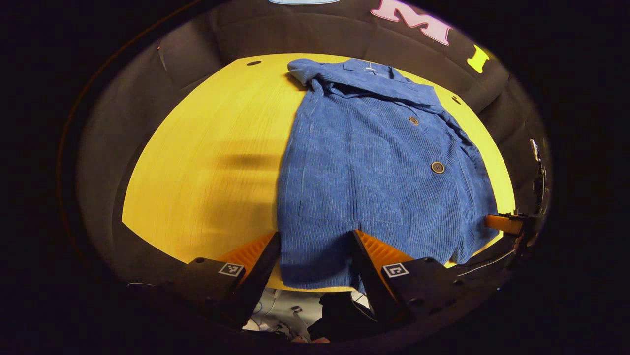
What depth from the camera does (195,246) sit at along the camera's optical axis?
0.414 feet

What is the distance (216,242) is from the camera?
0.434ft

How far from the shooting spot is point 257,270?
8.1 centimetres

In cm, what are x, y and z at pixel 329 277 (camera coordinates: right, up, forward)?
(1.3, -10.2, 12.0)

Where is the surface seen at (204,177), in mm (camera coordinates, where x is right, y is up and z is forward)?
(-142, 4, 167)

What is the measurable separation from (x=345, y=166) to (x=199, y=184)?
0.610 feet

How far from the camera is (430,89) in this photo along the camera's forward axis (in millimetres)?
301

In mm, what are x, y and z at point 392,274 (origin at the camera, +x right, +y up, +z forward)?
(42, -58, 64)

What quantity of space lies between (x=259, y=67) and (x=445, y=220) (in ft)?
1.979

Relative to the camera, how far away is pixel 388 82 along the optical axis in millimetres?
299

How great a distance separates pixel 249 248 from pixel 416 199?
0.588ft

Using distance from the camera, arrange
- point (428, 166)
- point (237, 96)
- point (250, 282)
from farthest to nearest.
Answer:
point (237, 96)
point (428, 166)
point (250, 282)

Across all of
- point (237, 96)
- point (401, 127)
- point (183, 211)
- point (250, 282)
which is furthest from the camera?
point (237, 96)

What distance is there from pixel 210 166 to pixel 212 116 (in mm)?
138

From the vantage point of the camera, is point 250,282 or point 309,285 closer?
point 250,282

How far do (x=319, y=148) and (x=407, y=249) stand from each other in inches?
6.53

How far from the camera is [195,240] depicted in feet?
0.425

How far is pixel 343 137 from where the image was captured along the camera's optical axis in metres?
0.203

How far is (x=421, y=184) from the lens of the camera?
0.166m

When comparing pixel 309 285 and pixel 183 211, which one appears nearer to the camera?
pixel 309 285

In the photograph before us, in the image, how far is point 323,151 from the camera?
0.187 meters

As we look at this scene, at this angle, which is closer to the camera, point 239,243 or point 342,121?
point 239,243

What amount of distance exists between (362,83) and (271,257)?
332 millimetres
